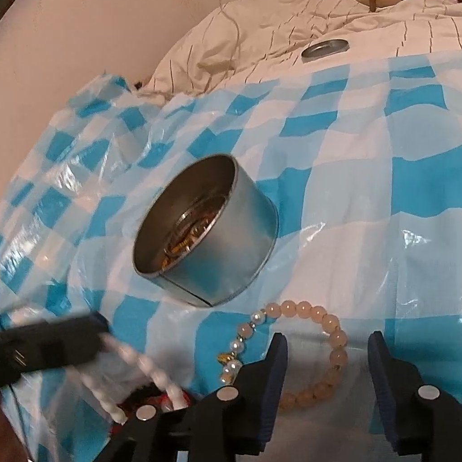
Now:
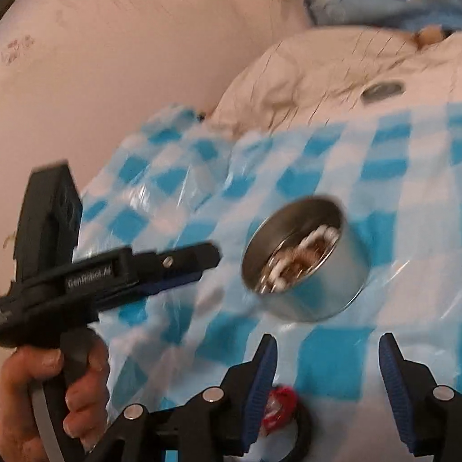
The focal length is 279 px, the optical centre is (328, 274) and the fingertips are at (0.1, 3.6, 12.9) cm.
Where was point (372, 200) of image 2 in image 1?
[285, 156]
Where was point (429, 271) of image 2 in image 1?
[344, 241]
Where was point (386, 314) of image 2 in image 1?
[289, 295]
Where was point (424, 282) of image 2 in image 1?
[338, 255]
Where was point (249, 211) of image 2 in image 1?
[158, 179]
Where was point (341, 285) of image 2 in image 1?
[238, 260]
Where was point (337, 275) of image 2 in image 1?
[230, 247]
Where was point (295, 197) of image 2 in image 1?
[200, 158]
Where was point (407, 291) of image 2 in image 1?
[316, 266]
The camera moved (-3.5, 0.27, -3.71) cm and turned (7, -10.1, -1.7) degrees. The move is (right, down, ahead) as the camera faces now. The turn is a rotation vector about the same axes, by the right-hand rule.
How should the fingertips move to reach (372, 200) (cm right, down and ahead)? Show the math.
Match in image 1: (285, 156)
Lens distortion: too large to triangulate
Depth by eye ≈ 26.1 cm
Right of the camera ≈ 4.3 cm
Down from the camera ≈ -7.2 cm
Offset = (right, down, depth) − fingertips = (4.3, -7.2, 26.1) − (0.1, 3.6, 12.9) = (4.2, -10.8, 13.2) cm
Is that point where the fingertips would close? no
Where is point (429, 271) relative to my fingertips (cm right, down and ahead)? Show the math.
Match in image 1: (344, 241)
Lens distortion: too large to triangulate
Depth by eye ≈ 18.4 cm
Right of the camera ≈ 7.0 cm
Down from the camera ≈ -0.2 cm
Offset = (right, down, depth) − fingertips = (7.0, -0.2, 18.4) − (0.1, 3.6, 12.9) = (6.9, -3.8, 5.5) cm
Is that point where the fingertips would close? no
